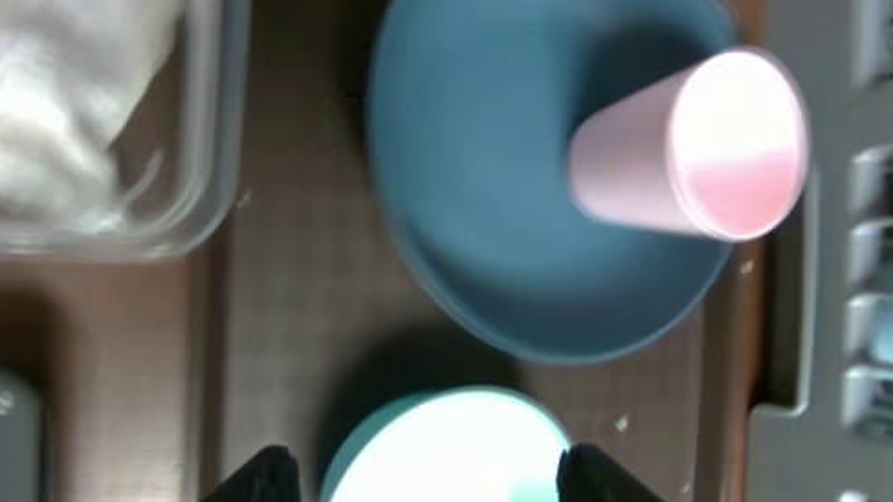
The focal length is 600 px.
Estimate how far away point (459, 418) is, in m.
0.282
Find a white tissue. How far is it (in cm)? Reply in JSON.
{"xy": [6, 30], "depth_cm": 17.8}
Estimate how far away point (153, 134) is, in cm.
23.2
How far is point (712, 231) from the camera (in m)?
0.240
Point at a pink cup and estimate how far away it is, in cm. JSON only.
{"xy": [686, 156], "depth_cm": 24.2}
